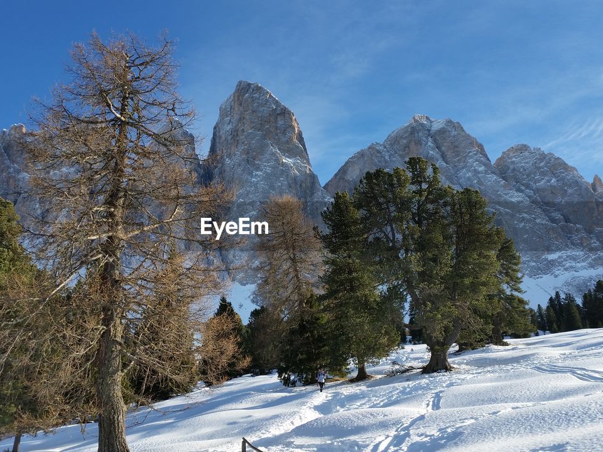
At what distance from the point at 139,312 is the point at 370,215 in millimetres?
16032

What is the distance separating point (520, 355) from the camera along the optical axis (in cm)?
2318

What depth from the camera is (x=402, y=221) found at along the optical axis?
21.7 m

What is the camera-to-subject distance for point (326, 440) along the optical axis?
413 inches

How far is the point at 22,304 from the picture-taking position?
7.33 metres

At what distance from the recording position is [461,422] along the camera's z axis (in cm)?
921

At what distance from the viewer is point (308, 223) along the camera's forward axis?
1025 inches

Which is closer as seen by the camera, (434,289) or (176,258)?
(176,258)

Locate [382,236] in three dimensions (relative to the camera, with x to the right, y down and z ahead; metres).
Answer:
(4.45, 0.57, 22.66)

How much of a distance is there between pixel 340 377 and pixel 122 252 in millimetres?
18705

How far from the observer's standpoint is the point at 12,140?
8000 mm

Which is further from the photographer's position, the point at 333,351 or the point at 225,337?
the point at 333,351

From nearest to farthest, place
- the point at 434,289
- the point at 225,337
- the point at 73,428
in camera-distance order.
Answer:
the point at 225,337 < the point at 434,289 < the point at 73,428

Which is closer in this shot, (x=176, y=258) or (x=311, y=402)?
(x=176, y=258)

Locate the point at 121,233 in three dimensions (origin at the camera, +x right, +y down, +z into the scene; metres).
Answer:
(-3.65, 0.15, 8.51)

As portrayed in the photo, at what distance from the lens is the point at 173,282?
8181mm

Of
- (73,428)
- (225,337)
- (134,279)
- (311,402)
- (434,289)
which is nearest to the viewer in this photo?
(134,279)

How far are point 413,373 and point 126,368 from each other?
688 inches

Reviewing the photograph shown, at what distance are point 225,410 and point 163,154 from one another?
1343 cm

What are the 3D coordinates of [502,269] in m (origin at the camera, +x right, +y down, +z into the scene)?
(19.15, 4.17, 39.53)

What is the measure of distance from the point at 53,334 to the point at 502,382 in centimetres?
1328

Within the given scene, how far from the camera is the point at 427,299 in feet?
67.9

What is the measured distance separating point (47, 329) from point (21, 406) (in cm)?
1261
